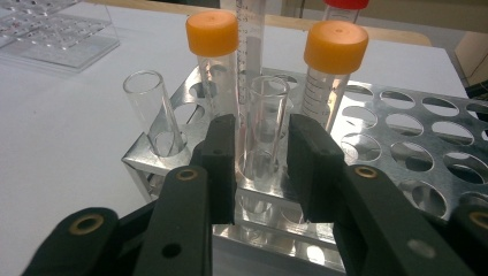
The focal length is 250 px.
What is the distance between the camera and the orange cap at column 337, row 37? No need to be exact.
Around 84 mm.
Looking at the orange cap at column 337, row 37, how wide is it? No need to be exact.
20 mm
